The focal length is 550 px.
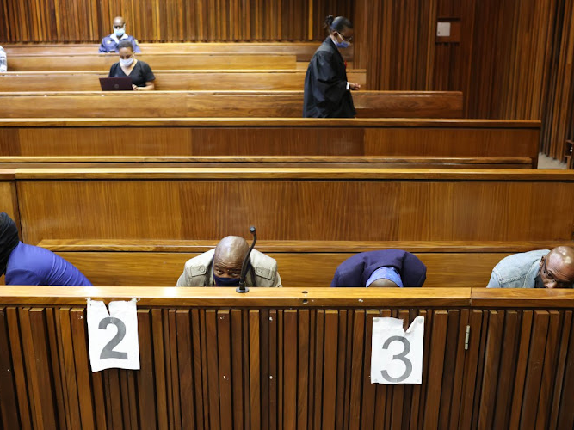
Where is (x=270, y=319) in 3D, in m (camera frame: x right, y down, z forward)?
(-0.03, 0.20, 1.06)

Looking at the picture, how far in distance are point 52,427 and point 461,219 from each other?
1465mm

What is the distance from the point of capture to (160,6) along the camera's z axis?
631cm

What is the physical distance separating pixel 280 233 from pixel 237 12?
495 centimetres

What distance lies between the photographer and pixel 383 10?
4912 mm

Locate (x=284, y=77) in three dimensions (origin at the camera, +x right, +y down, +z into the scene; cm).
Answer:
(-2, -104, 419)

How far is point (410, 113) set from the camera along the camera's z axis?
3.49 metres

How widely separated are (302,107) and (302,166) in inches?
39.4

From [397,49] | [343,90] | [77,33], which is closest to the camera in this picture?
[343,90]

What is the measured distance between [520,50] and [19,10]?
5391mm

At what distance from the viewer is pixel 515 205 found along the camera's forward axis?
78.2 inches

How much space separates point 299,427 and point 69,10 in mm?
6425

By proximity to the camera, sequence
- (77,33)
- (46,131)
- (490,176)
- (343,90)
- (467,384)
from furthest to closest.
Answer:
(77,33), (343,90), (46,131), (490,176), (467,384)

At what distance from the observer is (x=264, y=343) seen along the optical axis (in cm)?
107

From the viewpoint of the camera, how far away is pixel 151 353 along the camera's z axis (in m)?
1.08

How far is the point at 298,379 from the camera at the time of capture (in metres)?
1.09

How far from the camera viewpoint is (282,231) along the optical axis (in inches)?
79.1

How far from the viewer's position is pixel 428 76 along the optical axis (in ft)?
16.6

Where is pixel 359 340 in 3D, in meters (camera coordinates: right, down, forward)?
(0.14, 0.24, 1.06)

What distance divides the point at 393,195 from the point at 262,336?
1048 millimetres

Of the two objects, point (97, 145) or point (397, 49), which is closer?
point (97, 145)
